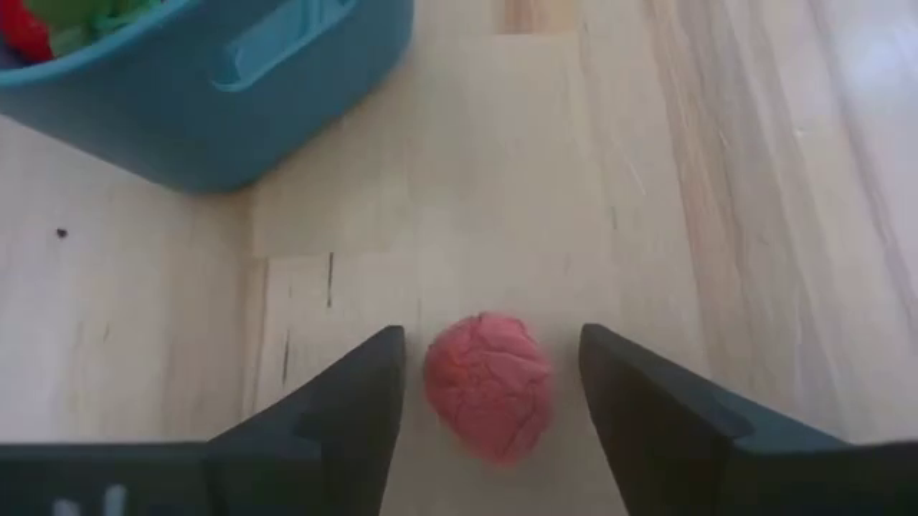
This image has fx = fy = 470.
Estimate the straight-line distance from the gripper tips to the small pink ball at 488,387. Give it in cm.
about 1.9 centimeters
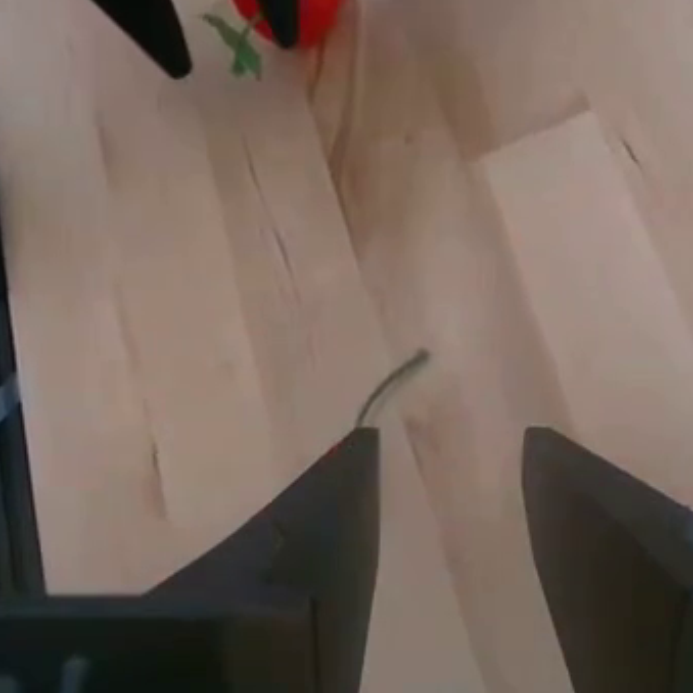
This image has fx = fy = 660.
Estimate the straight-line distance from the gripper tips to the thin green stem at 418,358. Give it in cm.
about 11.6 centimeters
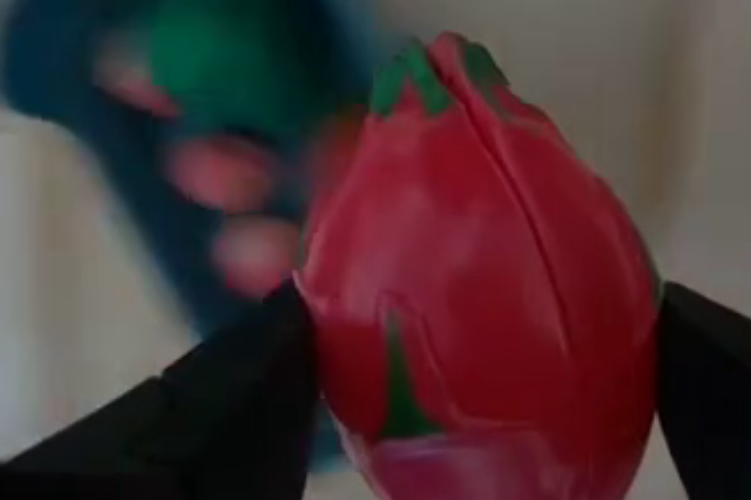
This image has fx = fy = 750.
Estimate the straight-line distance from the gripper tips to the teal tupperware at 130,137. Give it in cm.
about 17.1 centimeters
